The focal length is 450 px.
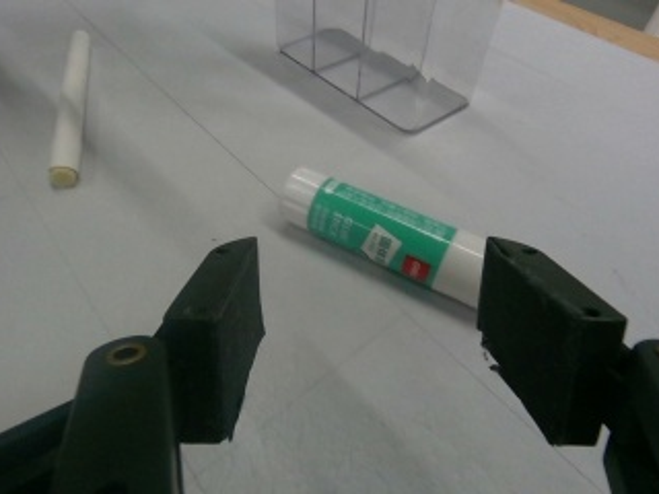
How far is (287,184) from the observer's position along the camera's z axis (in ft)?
0.610

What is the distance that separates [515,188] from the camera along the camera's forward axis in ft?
0.739

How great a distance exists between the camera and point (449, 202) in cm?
21.6

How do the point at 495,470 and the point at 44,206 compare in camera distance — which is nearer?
the point at 495,470

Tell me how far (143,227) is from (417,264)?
119 millimetres

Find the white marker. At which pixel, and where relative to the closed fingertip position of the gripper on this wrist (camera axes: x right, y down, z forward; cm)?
(71,108), offset (-14.7, -8.0, 12.5)

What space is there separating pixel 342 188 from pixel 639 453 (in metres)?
0.136

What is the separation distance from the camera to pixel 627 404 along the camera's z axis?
2.61 inches

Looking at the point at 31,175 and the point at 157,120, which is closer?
the point at 31,175

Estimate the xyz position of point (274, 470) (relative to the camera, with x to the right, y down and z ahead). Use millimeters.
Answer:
(-17, 68, 137)

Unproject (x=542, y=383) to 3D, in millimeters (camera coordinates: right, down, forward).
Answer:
(37, 24, 78)

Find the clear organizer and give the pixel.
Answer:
(379, 50)

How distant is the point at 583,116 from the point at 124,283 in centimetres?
27.0

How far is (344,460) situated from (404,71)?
18.1cm

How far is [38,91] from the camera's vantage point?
262 mm

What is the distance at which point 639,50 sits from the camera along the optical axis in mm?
376

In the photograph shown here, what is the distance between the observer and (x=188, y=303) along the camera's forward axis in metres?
0.074

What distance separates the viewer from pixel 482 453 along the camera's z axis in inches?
5.60

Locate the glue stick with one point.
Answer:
[384, 235]

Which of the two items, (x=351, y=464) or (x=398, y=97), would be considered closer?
(x=351, y=464)
